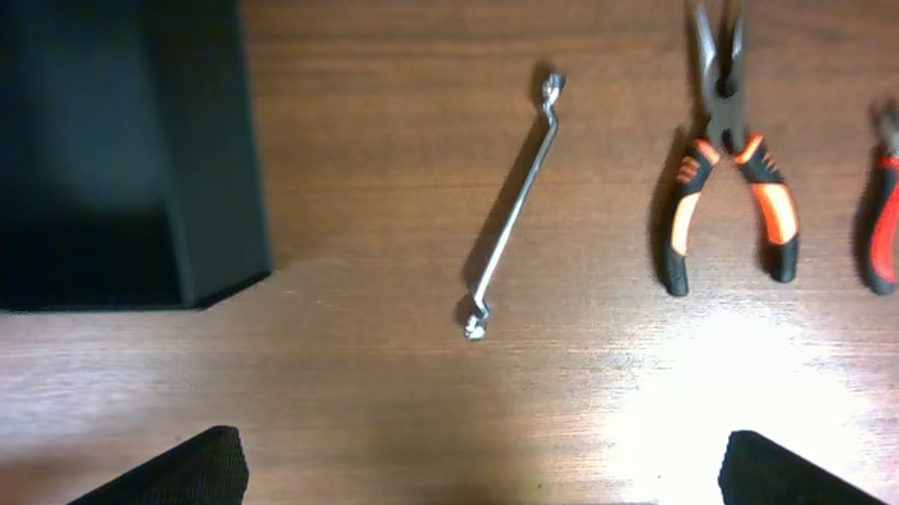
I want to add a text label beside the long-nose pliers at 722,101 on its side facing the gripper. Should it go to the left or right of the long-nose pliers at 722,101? left
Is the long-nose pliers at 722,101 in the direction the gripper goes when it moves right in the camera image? yes
